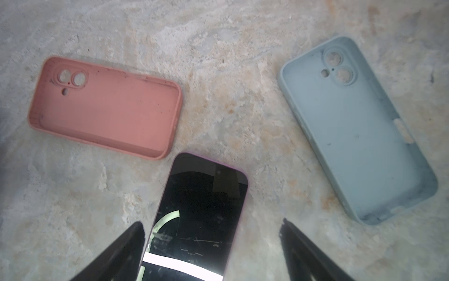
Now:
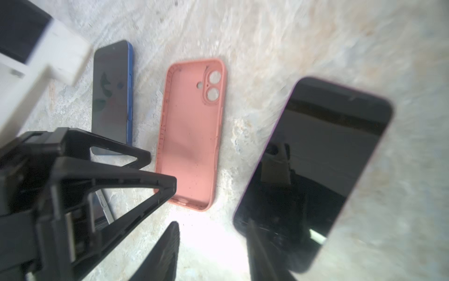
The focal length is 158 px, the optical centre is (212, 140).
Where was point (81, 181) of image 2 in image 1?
moved
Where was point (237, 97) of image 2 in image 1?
[125, 170]
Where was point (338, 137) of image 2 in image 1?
[215, 208]
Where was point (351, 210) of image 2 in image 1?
[234, 272]
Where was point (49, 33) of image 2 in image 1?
out of view
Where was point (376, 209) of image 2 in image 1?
[251, 266]
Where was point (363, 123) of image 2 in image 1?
[231, 193]
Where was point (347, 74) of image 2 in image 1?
[220, 145]
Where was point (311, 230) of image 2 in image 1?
out of view
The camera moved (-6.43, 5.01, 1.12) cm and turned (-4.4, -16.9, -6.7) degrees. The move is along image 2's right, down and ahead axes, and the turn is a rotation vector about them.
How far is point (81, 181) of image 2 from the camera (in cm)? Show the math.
Match in image 1: it moved, so can't triangulate
Estimated depth ~ 8.4 cm
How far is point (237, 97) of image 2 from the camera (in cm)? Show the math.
Match in image 1: (125, 170)
Lens distortion: small
Without the rotation = (125, 170) rotated by (4.4, 16.9, 6.7) degrees = (177, 148)
Shift in x = 177 - 237 = -60 px
Pixels from centre = 177 - 212 = -35 px
Depth = (focal length * move right - pixels from centre * move ahead) / shift = (158 * (-6.43) - (-35) * 1.12) / (-60) = (-1015.94 - (-39.2)) / (-60) = -976.74 / (-60) = 16.3 cm
